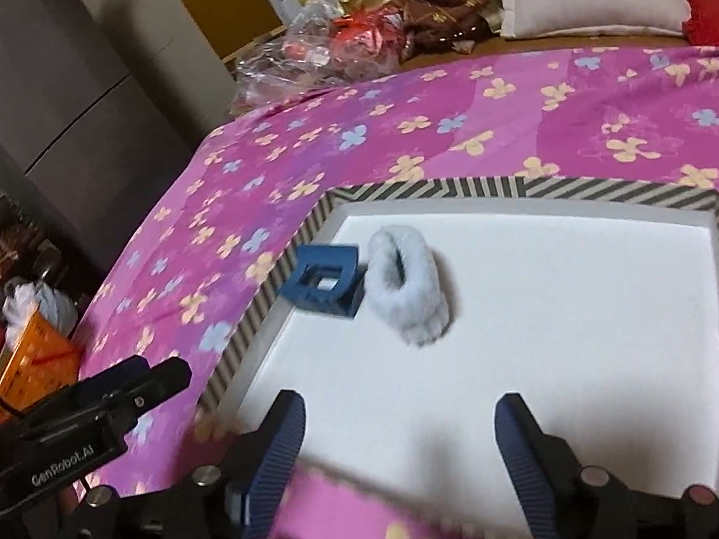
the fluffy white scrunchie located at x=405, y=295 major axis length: 86 mm
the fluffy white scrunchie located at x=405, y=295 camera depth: 220 mm
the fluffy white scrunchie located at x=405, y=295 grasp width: 46 mm
